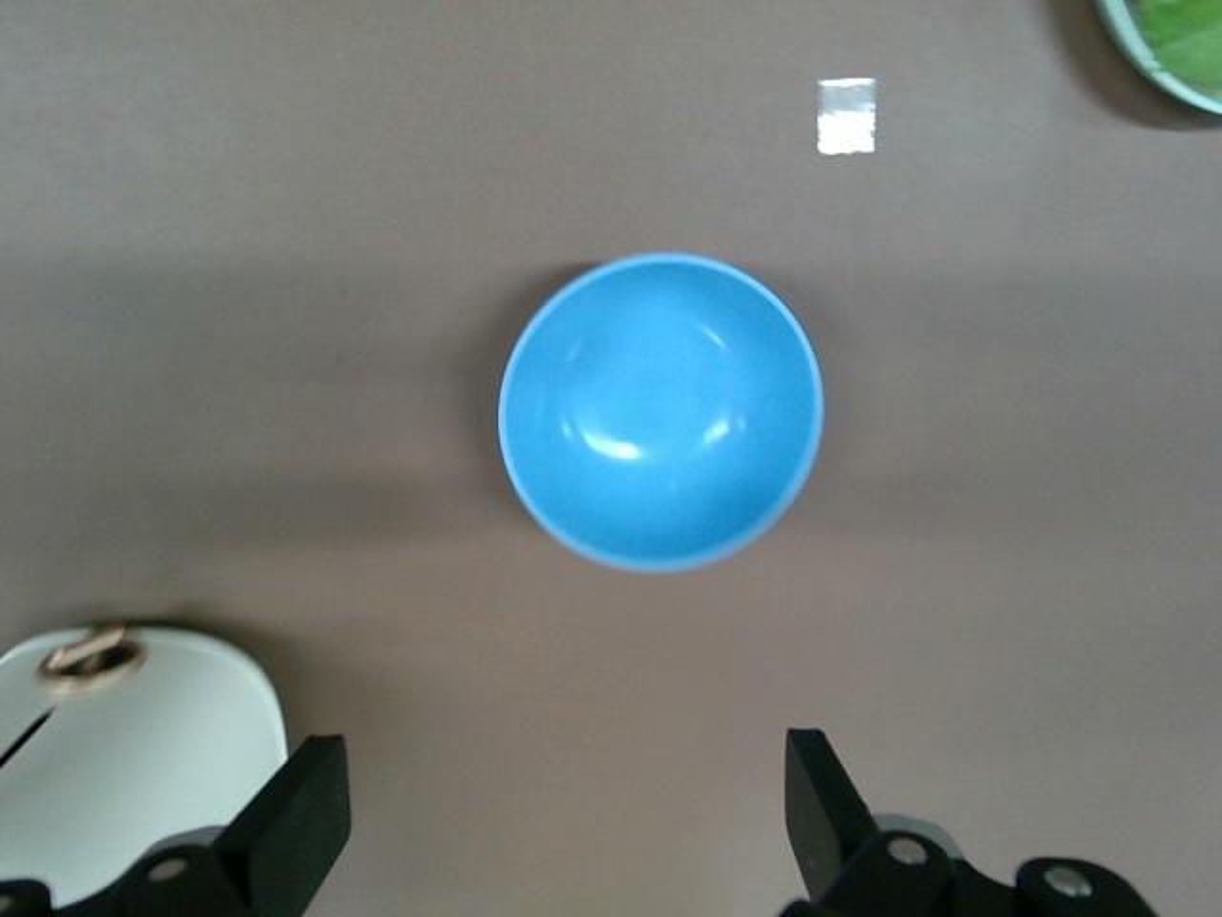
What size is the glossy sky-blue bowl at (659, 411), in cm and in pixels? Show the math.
True size ≈ 13.6 cm
Opposite edges: (499, 412), (823, 412)
Size in the image = 823 - 499 = 324 px
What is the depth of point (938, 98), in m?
0.326
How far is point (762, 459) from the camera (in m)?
0.337
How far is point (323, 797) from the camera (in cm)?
13.8
